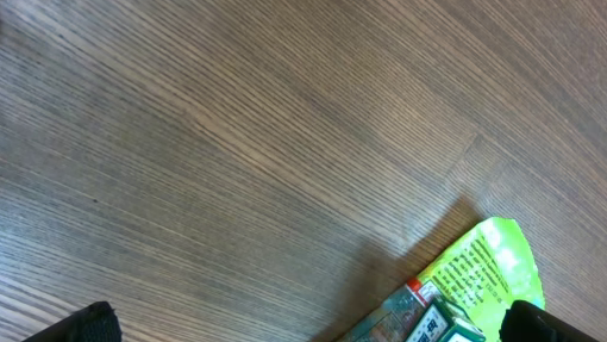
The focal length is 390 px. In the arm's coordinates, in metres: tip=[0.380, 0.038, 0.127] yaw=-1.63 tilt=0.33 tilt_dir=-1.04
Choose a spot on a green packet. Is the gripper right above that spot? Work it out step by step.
Green packet: pixel (482, 274)
Going straight down, the gripper lands at: (245, 179)
Gap right in the image ≈ 0.160 m
Gap up in the image ≈ -0.074 m
Image right, in the arm's axes = (cos(yaw), sin(yaw)) = (cos(-1.63), sin(-1.63)) = (-0.059, -0.998)
Image up, in the arm's axes = (-sin(yaw), cos(yaw)) = (0.998, -0.059)
Move = gap right × image right + gap up × image up = 0.160 × (-0.059, -0.998) + (-0.074) × (0.998, -0.059) = (-0.083, -0.155) m
Target = tip + move = (0.380, 0.038) + (-0.083, -0.155) = (0.297, -0.117) m
Distance to move = √((-0.083)² + (-0.155)²) = 0.176 m
Lined up (within 0.02 m)? 0.176 ≥ 0.02, so no
